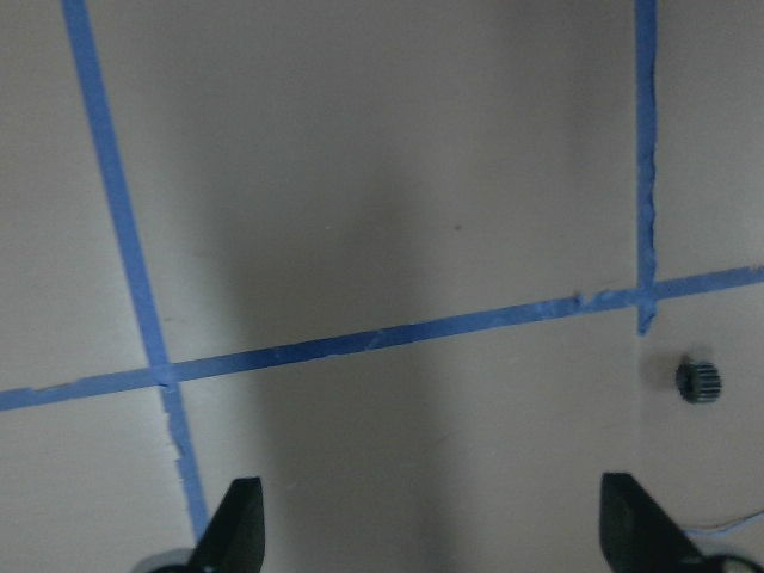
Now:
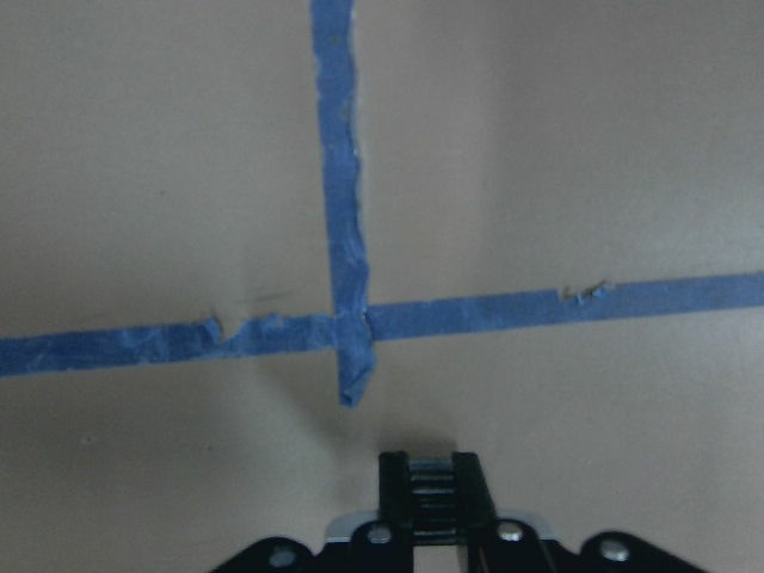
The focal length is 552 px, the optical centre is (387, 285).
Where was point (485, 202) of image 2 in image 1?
[715, 225]
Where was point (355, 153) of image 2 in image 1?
[652, 207]
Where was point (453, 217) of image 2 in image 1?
[698, 234]
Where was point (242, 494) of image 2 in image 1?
[586, 387]
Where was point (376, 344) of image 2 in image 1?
[657, 302]
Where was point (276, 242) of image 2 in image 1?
[612, 254]
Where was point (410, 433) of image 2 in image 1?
[672, 349]
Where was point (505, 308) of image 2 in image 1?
[724, 278]
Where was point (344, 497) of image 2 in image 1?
[637, 386]
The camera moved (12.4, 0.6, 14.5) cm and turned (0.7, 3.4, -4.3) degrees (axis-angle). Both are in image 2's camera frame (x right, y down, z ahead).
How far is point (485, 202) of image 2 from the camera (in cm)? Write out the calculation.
Match in image 1: (715, 225)
Lens distortion: small
Corrected for the turn = (715, 225) rotated by (-0.7, -3.4, 4.3) degrees = (675, 256)
Disparity in x = 675 - 485 = 190 px
Pixels from centre = 675 - 387 = 288 px
Depth = (focal length · move right - pixels from centre · move ahead) / disparity = (552 · 12.4 - 288 · 14.5) / 190 = (6844.8 - 4176) / 190 = 2668.8 / 190 = 14.0 cm
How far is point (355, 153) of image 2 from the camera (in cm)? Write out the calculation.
Match in image 1: (652, 207)
Lens distortion: small
Corrected for the turn = (652, 207) rotated by (-0.7, -3.4, 4.3) degrees = (617, 234)
Disparity in x = 617 - 355 = 262 px
Pixels from centre = 617 - 387 = 230 px
Depth = (focal length · move right - pixels from centre · move ahead) / disparity = (552 · 12.4 - 230 · 14.5) / 262 = (6844.8 - 3335) / 262 = 3509.8 / 262 = 13.4 cm
